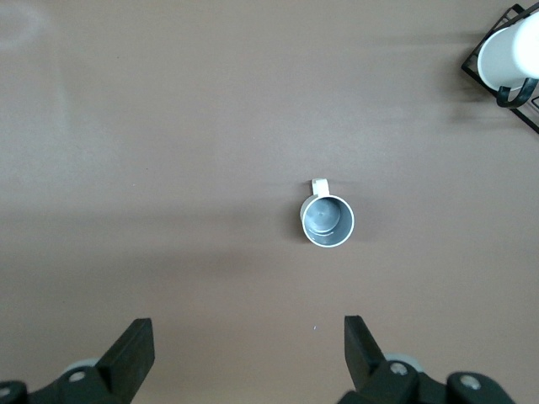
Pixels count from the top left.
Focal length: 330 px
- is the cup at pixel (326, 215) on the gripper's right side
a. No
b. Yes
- b
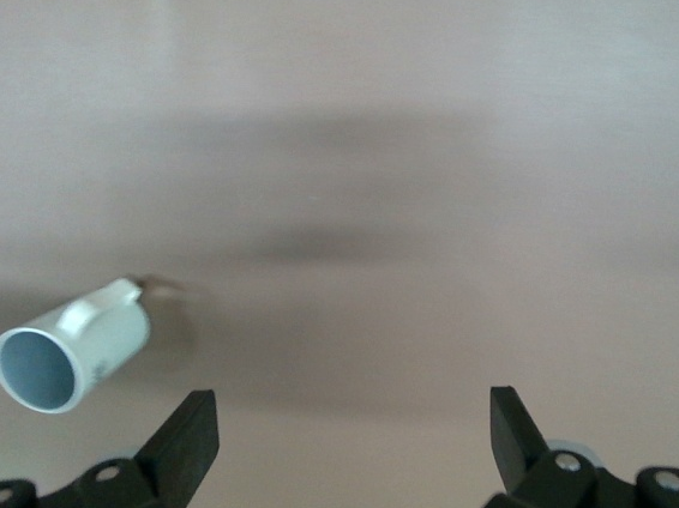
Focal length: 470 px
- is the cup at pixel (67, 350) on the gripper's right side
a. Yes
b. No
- b
